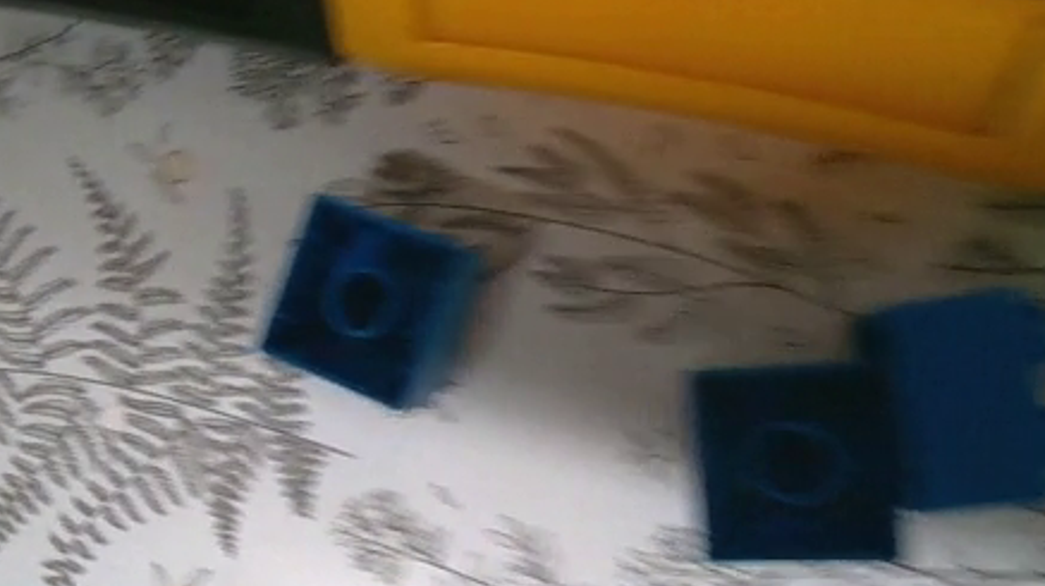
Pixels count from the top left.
Teleop here, how wide is the blue brick at (795, 441) so I can set the jaws? Answer in inches. Tell me briefly.
Probably around 1.2 inches.
How far apart, point to point, are the blue brick at (795, 441) and the blue lego at (376, 300)? Answer in inches. Tell me briefly.
roughly 3.0 inches
Of the blue brick at (795, 441) and the blue lego at (376, 300), which is a longer way from the camera? Tell me briefly.
the blue lego
